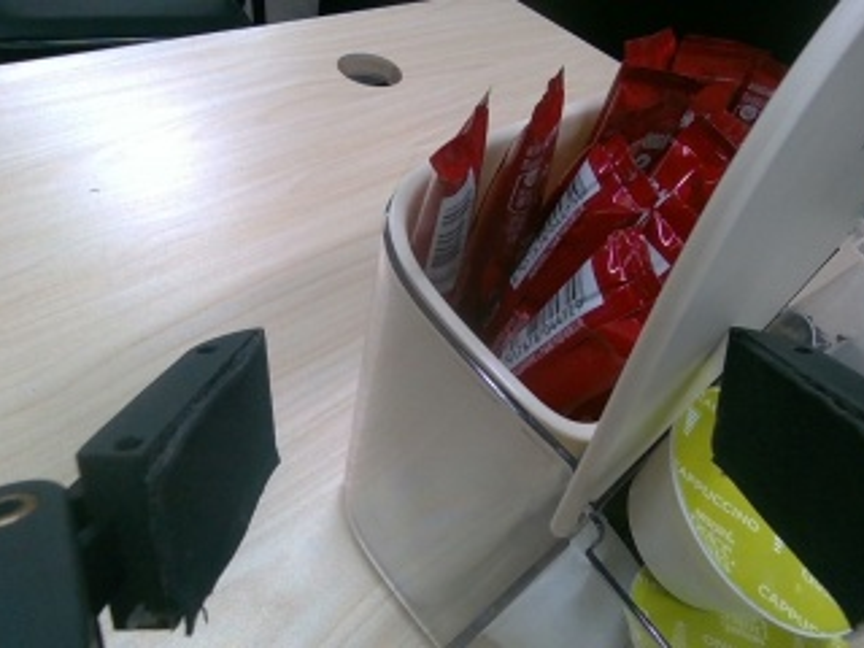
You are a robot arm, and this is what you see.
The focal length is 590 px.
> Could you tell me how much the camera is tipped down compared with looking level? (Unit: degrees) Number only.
48
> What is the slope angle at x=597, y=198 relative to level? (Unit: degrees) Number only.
59
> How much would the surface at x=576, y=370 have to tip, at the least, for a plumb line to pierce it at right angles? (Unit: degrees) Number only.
73
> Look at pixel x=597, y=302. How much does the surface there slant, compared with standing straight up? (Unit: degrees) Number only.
32
